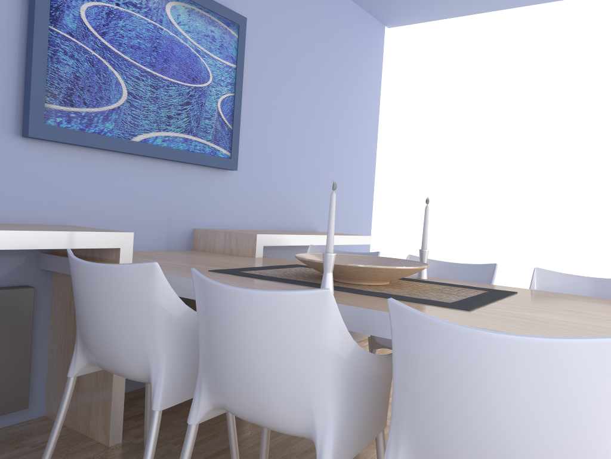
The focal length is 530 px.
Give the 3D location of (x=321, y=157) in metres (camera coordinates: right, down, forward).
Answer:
(0.13, -0.55, 4.03)

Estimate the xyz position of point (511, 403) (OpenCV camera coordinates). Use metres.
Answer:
(0.35, 0.30, 0.91)

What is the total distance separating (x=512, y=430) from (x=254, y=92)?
279 centimetres

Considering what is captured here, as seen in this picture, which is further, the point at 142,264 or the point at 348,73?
the point at 348,73

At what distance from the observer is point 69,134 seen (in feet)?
7.41

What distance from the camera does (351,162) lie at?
4413mm

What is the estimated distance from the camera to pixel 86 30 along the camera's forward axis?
2.29m

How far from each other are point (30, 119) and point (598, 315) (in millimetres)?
2148

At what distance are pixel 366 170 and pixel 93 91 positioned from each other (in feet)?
8.95

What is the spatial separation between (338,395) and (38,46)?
184cm

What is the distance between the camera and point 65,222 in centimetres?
235

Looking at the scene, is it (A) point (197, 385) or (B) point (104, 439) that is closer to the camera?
(A) point (197, 385)

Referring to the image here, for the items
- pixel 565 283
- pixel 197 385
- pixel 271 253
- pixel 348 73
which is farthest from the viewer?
pixel 348 73

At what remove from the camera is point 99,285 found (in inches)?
60.9

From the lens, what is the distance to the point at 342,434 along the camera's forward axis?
123cm

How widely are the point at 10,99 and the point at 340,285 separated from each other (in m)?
1.51

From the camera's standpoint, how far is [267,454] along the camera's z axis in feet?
5.66

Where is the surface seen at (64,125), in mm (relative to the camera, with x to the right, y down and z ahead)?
(-1020, -441, 2242)

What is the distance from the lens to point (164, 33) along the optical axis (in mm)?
2642

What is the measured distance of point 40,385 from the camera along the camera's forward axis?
230 cm

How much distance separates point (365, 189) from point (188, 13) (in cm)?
233

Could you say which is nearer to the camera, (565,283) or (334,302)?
(334,302)

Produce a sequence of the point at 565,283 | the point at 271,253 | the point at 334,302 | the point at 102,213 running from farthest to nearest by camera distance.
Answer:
the point at 271,253
the point at 102,213
the point at 565,283
the point at 334,302
